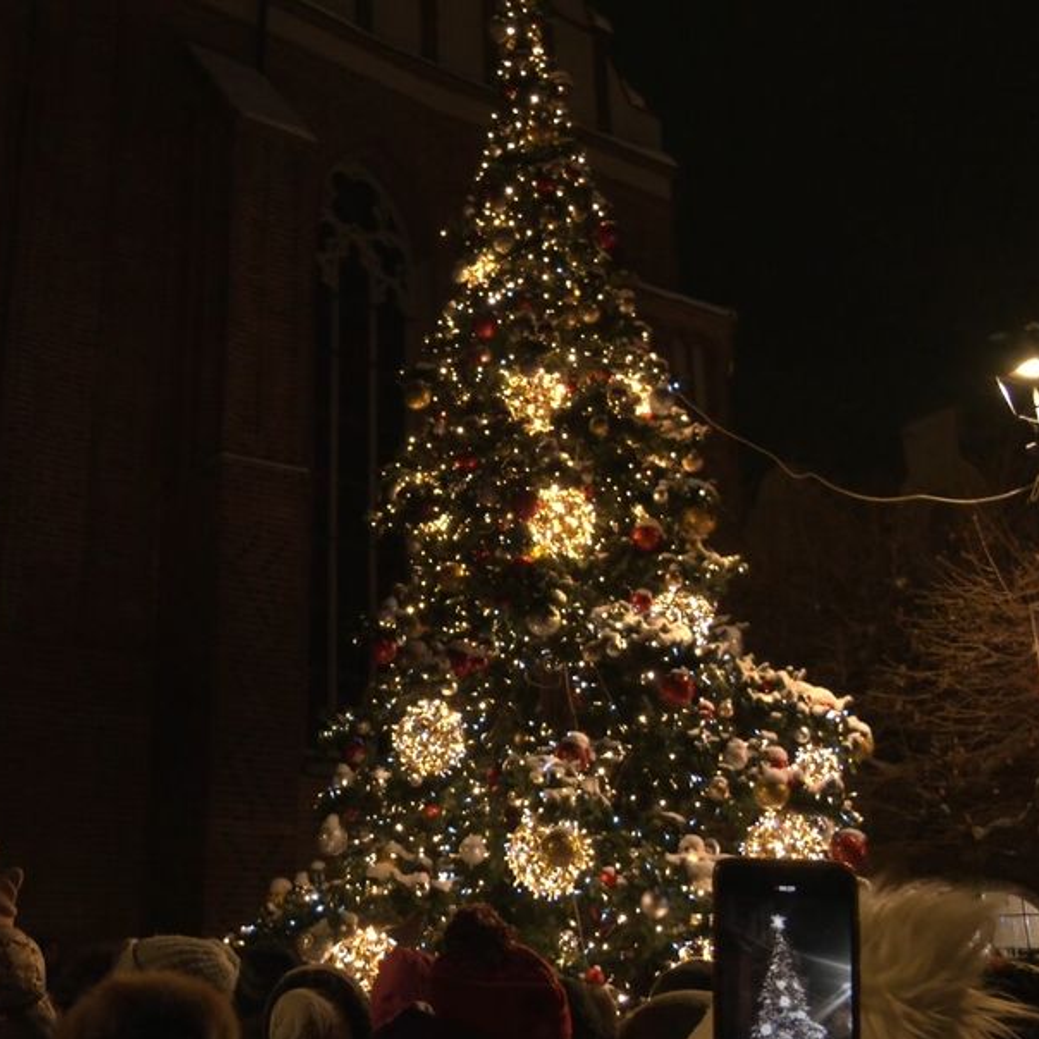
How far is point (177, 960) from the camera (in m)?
4.031
